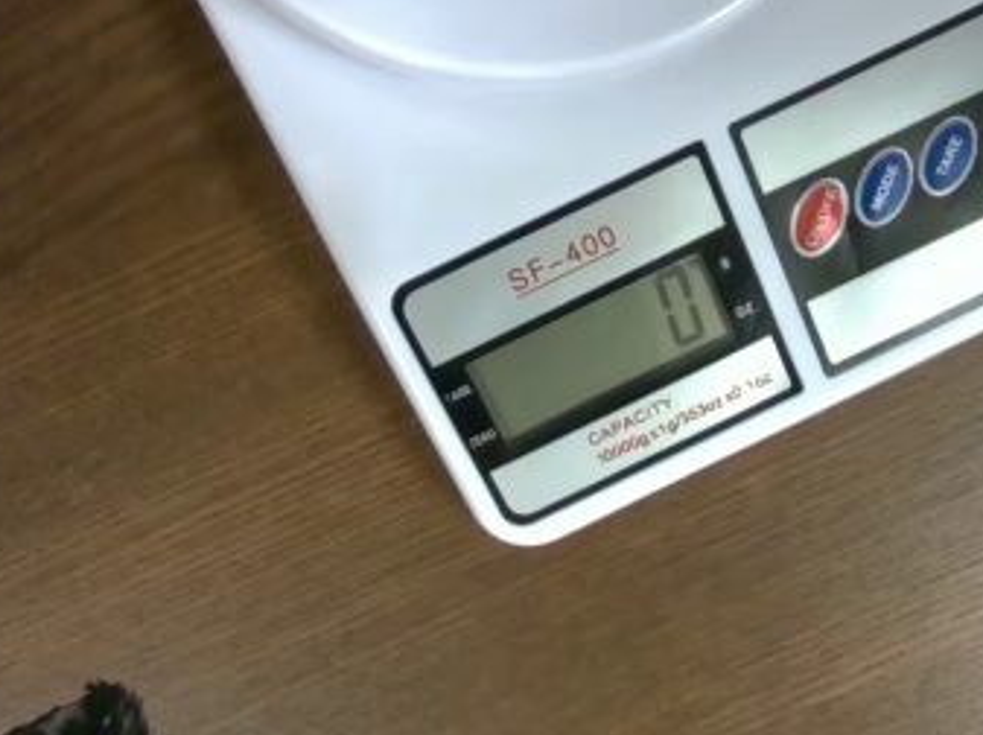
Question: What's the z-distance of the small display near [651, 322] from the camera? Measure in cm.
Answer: I'd say 19.0 centimeters.

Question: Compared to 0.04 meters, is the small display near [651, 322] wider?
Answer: no

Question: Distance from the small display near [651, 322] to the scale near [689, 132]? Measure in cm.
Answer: Somewhere around 3.7 centimeters.

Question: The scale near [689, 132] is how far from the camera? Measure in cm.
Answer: The scale near [689, 132] sits about 18.1 centimeters away.

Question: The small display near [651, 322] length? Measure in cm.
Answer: Roughly 5.1 centimeters.

